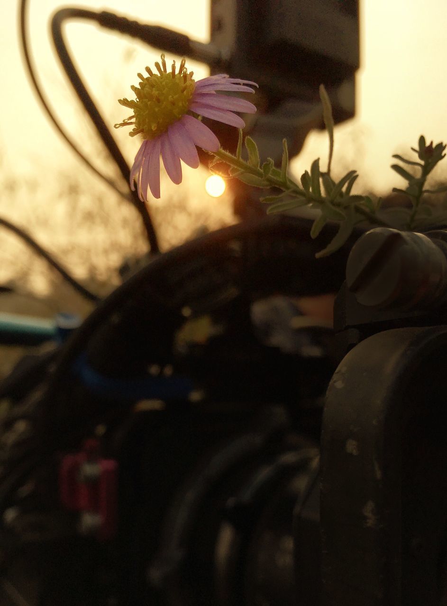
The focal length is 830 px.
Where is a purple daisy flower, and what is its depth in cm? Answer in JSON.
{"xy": [177, 121], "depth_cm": 16.6}
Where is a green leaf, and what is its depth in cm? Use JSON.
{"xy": [327, 121], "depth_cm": 18.3}
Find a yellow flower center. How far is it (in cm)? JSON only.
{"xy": [159, 100], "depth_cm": 16.6}
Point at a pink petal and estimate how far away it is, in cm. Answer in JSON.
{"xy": [224, 102], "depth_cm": 16.2}
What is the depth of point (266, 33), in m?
0.209
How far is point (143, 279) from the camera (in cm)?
22.8
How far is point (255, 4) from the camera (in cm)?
21.0
